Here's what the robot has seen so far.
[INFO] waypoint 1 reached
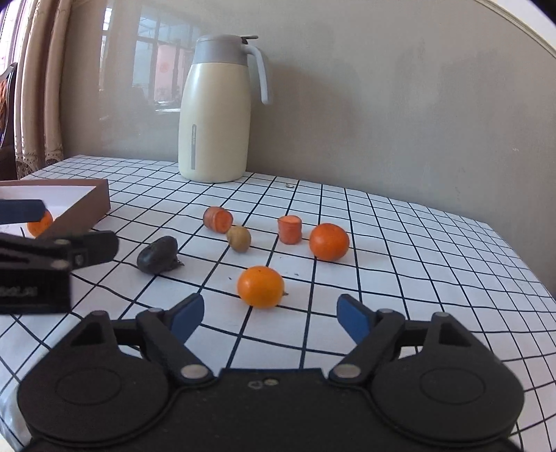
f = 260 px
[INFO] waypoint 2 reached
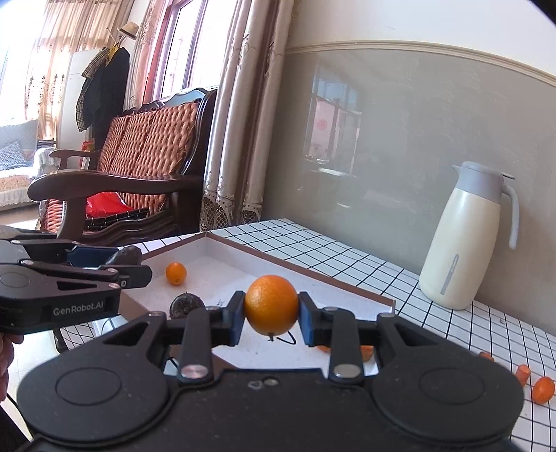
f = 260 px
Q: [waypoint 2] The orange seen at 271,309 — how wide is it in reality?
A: I'd say 0.030 m.
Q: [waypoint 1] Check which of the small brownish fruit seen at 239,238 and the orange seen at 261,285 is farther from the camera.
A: The small brownish fruit, it's more distant.
